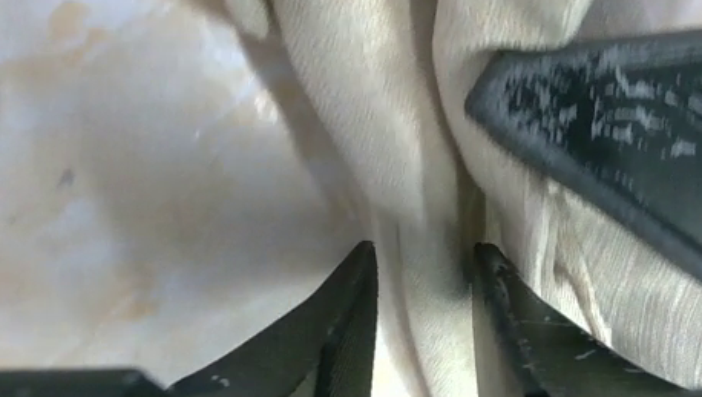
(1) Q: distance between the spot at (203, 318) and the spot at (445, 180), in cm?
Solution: roughly 5.9 cm
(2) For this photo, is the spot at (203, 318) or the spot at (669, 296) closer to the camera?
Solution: the spot at (203, 318)
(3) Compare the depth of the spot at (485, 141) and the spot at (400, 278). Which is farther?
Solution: the spot at (400, 278)
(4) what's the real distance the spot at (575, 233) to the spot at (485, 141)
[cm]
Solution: roughly 4.7 cm
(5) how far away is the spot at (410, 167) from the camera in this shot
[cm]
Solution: roughly 14.2 cm
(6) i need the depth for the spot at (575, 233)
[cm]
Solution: roughly 16.1 cm
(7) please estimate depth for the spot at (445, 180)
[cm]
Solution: roughly 14.9 cm
